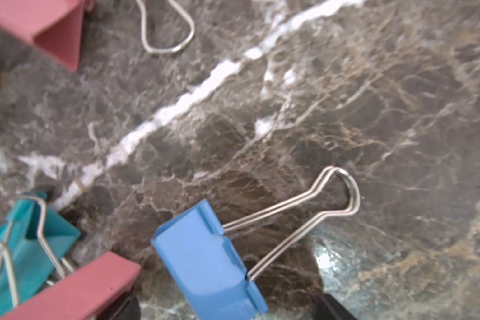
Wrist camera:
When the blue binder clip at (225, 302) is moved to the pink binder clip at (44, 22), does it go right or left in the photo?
left
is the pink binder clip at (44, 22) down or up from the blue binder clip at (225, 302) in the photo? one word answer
up
